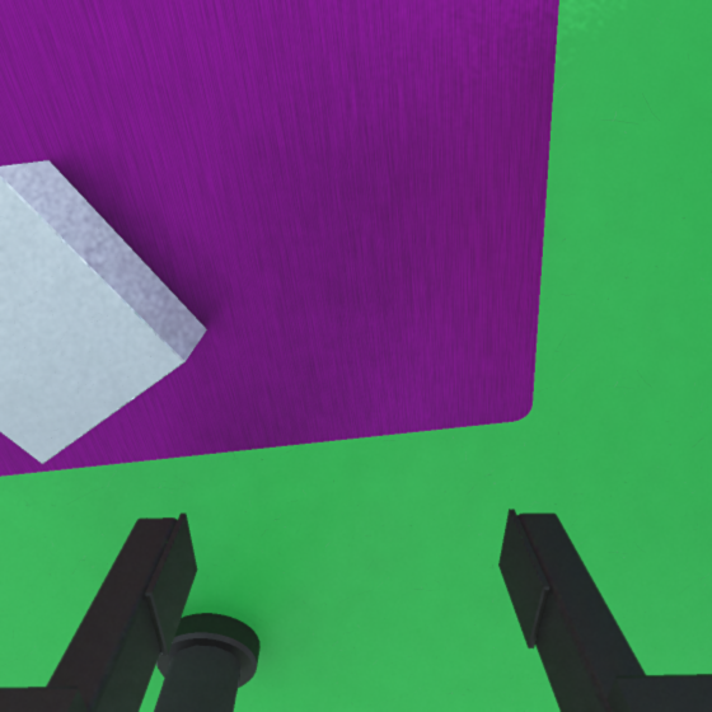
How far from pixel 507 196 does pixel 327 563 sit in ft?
1.02

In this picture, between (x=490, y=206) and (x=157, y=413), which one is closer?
(x=490, y=206)

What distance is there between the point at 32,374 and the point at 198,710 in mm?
287

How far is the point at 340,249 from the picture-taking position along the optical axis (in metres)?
0.27

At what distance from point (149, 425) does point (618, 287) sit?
1.048ft

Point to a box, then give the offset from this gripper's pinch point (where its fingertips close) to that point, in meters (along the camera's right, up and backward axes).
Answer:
[75, 314], offset (-0.141, 0.069, -0.116)

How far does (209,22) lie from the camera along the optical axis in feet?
0.72

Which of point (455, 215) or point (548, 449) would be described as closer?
point (455, 215)

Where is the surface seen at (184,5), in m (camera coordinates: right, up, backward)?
(-0.080, 0.164, -0.217)

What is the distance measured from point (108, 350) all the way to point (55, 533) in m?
0.21

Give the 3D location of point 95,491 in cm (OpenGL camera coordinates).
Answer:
(-19.5, -10.2, -34.8)

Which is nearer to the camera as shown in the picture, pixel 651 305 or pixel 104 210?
pixel 104 210

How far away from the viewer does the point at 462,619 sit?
0.42 meters

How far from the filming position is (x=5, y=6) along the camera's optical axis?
0.708 ft

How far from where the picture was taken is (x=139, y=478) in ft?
1.13

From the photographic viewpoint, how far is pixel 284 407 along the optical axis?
12.48 inches

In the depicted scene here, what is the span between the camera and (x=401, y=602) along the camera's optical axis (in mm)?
412

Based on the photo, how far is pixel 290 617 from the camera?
1.371ft
